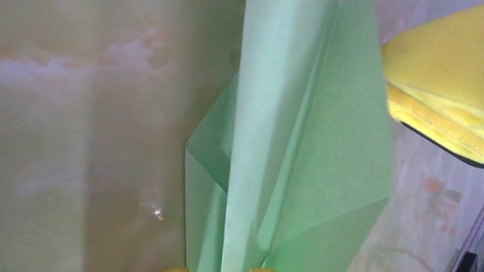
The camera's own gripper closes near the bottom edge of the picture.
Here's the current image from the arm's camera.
Right or left: which way to slide the gripper toward the slim pale green paper plane?
(a) left
(b) right
-> b
How far must you still advance to be level with the slim pale green paper plane?
(a) 3.0 cm
(b) 0.8 cm
(c) 1.6 cm
-> a
Up or down in my own frame, to aim at the slim pale green paper plane?
(a) up
(b) down
-> a
